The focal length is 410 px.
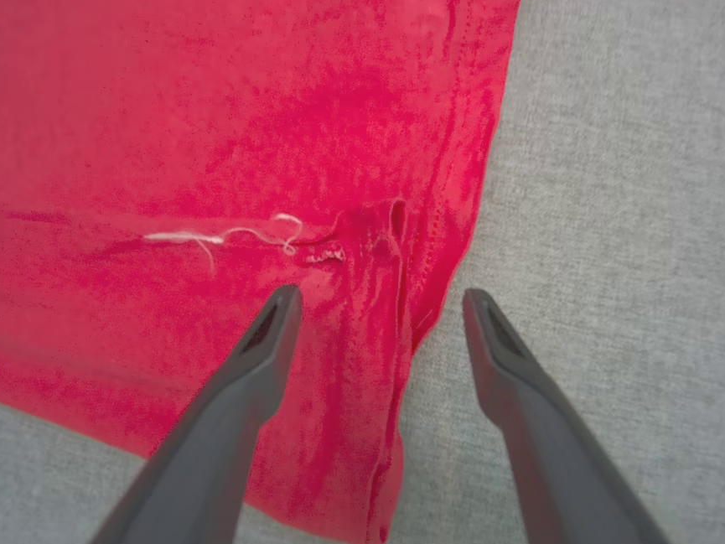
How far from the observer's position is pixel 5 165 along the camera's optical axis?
0.155 meters

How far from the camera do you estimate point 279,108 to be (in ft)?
0.480

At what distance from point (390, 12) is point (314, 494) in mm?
162

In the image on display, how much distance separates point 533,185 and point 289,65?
9.7 cm

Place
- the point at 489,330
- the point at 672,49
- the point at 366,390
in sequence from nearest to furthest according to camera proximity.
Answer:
1. the point at 489,330
2. the point at 366,390
3. the point at 672,49

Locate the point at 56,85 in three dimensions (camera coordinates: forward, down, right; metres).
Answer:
(0.159, -0.074, -0.122)

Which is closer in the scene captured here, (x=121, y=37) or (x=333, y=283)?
(x=333, y=283)

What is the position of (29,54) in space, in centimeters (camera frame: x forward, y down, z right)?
(16.4, -9.0, -13.9)

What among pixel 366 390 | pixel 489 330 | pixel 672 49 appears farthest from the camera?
pixel 672 49

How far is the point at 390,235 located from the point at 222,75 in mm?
92

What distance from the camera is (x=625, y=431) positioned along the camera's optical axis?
120 millimetres

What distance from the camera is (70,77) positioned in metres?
0.159

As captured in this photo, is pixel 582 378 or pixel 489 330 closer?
pixel 489 330

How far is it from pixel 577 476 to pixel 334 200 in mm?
100

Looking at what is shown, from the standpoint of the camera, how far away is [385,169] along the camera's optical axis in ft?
0.444

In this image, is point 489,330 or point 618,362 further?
point 618,362

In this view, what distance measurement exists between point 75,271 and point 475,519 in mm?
152

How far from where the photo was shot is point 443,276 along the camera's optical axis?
12.6 centimetres

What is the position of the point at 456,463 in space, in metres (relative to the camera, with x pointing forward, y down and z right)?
(0.124, 0.057, 0.028)

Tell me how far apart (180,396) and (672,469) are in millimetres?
147

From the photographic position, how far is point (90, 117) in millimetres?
154

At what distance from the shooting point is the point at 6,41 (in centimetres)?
16.7

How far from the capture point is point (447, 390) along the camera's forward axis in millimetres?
127
